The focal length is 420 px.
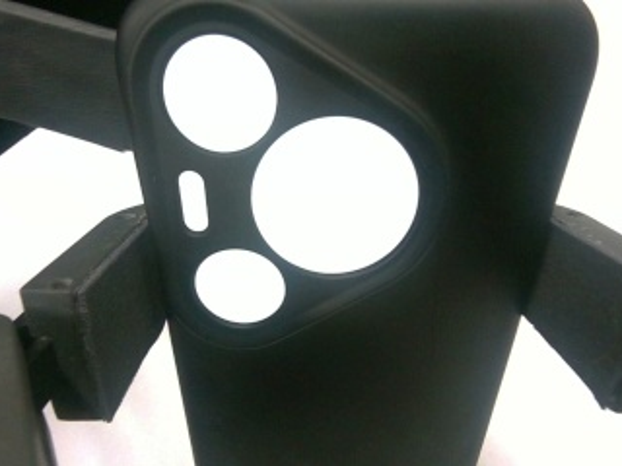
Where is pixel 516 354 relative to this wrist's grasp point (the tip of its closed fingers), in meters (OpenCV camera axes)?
(0.074, 0.043, 0.058)

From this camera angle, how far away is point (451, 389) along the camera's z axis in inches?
3.75

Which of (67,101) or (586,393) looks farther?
(586,393)

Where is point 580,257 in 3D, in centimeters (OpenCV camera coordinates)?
(4.8, 0.4, 7.5)

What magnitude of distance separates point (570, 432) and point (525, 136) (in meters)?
0.131

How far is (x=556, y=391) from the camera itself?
0.158 m

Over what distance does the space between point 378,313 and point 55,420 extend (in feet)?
0.709

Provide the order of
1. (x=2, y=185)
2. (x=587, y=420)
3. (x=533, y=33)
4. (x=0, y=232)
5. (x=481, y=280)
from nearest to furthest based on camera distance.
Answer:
(x=533, y=33) < (x=481, y=280) < (x=587, y=420) < (x=0, y=232) < (x=2, y=185)

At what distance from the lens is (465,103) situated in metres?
0.066

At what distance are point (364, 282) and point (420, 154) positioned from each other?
2.7 centimetres

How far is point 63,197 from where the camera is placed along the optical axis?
0.329 meters

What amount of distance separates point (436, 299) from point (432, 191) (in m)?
0.023

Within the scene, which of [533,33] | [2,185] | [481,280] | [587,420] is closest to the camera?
[533,33]

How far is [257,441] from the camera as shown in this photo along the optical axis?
0.096m

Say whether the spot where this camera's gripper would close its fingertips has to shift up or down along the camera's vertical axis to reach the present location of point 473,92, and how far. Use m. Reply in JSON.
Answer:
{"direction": "up", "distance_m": 0.028}

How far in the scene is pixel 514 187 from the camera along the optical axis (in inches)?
2.91

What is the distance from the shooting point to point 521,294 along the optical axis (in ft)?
0.284

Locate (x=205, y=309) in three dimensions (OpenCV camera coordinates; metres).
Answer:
(-0.021, 0.015, 0.082)

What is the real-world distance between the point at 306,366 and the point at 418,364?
2.4 cm

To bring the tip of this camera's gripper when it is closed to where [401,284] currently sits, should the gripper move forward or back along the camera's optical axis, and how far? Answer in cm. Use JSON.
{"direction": "back", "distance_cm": 2.9}

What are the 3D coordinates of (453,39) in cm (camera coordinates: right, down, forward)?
(2.1, -2.9, 6.3)

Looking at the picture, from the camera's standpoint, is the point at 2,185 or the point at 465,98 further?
the point at 2,185

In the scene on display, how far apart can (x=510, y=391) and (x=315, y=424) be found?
0.104 meters

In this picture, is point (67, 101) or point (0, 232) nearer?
point (67, 101)

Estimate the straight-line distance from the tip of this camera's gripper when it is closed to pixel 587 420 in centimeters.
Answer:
11.5

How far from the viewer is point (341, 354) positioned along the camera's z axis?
8.8cm

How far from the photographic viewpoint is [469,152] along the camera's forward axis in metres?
0.070
